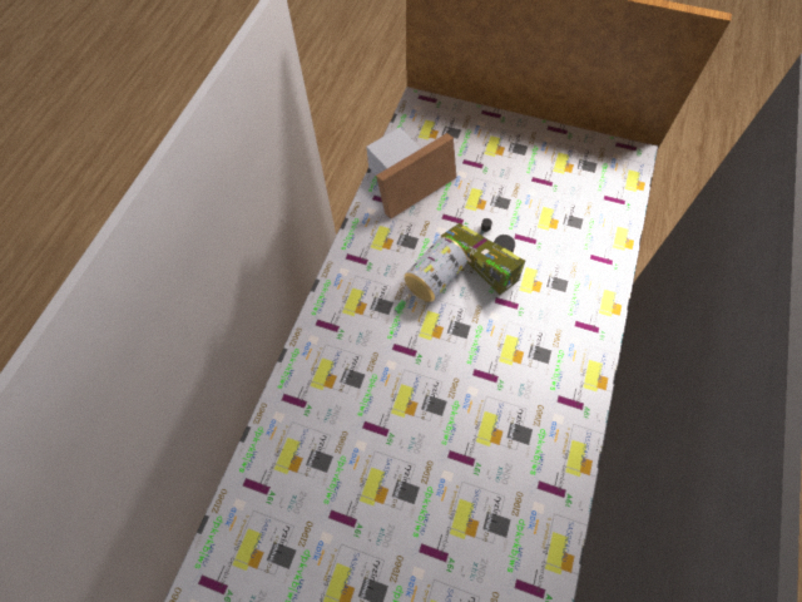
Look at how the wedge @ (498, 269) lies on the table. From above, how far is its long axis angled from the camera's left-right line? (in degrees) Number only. 52
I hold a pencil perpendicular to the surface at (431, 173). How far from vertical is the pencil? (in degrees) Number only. 78
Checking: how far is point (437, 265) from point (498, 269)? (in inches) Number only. 4
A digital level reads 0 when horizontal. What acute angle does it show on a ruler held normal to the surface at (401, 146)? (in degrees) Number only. 90
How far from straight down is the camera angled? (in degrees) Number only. 27
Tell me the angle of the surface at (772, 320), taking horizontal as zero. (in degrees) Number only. 90
